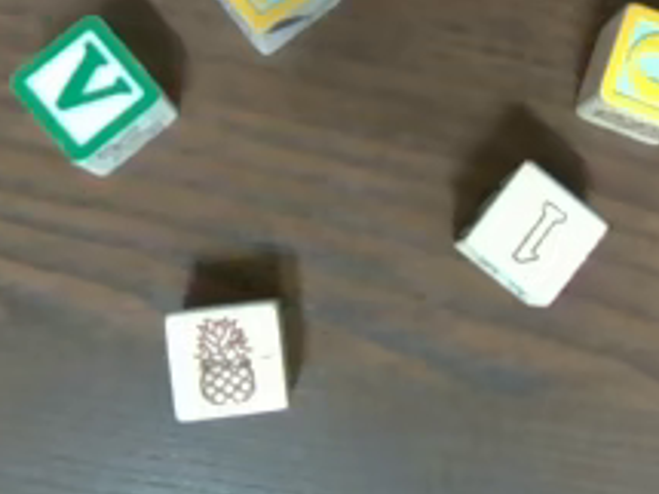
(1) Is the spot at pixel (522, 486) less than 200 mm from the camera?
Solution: No
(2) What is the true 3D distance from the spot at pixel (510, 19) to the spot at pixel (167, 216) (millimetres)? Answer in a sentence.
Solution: I get 121 mm.
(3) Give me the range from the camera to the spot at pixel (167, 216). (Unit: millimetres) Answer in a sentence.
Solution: The depth is 306 mm.
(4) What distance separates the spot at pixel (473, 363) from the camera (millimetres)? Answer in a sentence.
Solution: That's 304 mm.
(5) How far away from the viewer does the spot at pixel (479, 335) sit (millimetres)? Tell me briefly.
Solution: Estimated at 304 mm.
